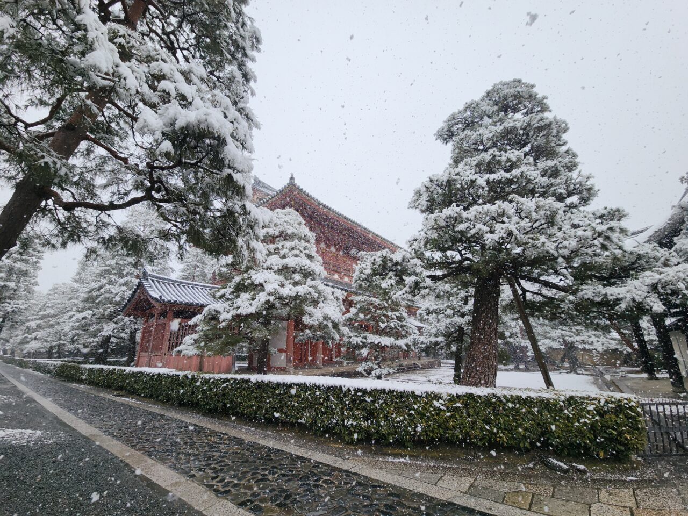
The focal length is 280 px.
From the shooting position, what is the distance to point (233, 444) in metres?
4.46

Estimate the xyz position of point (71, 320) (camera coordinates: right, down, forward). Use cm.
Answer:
(-1530, 352, 1589)

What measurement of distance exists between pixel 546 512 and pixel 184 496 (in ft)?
11.2

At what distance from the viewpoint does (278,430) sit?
518 centimetres

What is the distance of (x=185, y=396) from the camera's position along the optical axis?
7.18 meters

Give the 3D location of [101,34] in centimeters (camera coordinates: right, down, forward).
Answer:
(-219, -202, 255)

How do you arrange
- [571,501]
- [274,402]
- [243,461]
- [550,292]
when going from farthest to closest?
[550,292], [274,402], [243,461], [571,501]

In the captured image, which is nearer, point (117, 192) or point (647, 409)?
point (117, 192)

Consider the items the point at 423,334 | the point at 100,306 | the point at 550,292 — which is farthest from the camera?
the point at 100,306

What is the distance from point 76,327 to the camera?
51.6 ft

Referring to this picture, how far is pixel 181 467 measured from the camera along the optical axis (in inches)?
137

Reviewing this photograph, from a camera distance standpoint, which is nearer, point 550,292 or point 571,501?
point 571,501

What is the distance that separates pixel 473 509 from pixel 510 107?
27.9ft

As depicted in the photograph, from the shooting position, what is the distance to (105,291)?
16.0 m

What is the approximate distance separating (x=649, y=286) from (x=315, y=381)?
6.04 m

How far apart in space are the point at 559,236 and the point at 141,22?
8292 mm

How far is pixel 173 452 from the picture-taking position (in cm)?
404

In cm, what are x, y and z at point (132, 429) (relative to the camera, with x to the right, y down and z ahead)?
(-395, 320, 529)

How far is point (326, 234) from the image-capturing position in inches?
657

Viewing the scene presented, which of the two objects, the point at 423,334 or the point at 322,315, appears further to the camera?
the point at 423,334

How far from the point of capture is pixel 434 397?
439cm

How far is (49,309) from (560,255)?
40317 mm

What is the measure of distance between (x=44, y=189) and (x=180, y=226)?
1.58m
